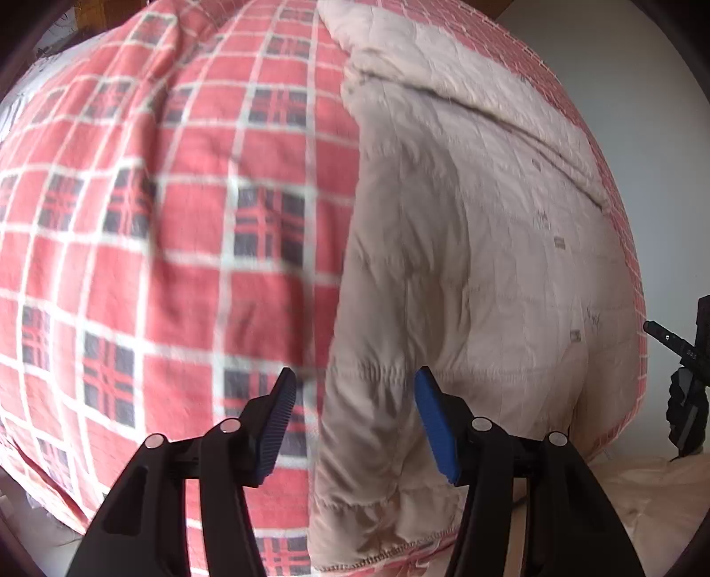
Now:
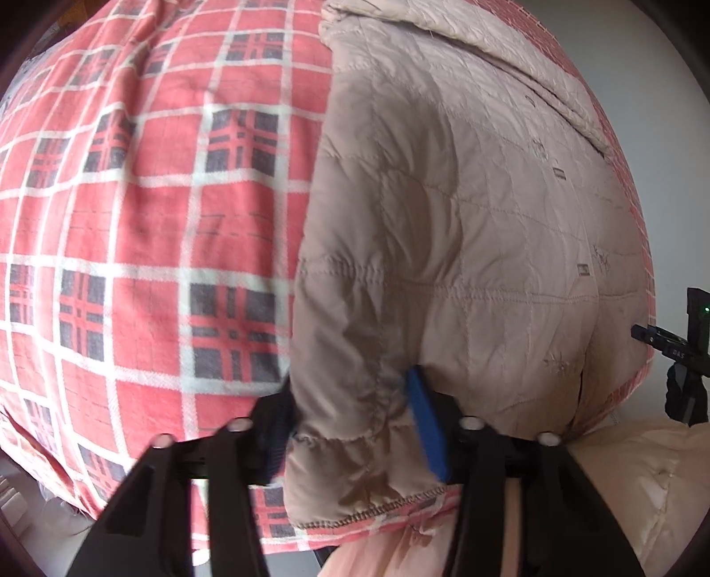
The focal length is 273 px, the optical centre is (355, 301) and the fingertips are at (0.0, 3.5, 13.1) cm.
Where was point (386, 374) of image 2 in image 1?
[400, 453]
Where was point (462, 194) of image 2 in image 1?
[472, 284]
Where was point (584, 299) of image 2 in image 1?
[574, 364]
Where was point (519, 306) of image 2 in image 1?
[515, 383]
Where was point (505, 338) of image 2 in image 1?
[500, 412]
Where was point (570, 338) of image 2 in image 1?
[559, 400]
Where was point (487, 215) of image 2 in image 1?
[492, 302]
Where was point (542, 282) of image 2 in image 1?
[536, 358]
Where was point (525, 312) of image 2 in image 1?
[519, 386]
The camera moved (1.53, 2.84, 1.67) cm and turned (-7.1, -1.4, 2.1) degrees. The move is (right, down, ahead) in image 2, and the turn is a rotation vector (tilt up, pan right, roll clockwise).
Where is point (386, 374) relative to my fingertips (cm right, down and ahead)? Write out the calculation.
In image 1: (400, 453)
Lens distortion: too large to triangulate
Depth by eye ≈ 11.2 cm
Right of the camera = (x − centre x) × depth / focal length = (386 − 355) × 11.2 / 273 = 1.3 cm
Down from the camera = (y − centre y) × depth / focal length = (374 − 301) × 11.2 / 273 = 3.0 cm
From the fingertips = (right, down, depth) − fingertips = (1.3, 3.0, 11.2) − (0.0, 3.5, 13.1) = (1.3, -0.5, -1.9) cm
Would the fingertips close on that exact spot? yes
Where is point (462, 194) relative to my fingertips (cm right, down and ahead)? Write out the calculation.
In image 1: (472, 284)
Lens distortion: too large to triangulate
Depth by eye ≈ 13.6 cm
Right of the camera ≈ 6.0 cm
Down from the camera ≈ -6.0 cm
From the fingertips = (right, down, depth) − fingertips = (6.0, -6.0, 13.6) − (0.0, 3.5, 13.1) = (6.0, -9.5, 0.5) cm
Would the fingertips close on that exact spot? no
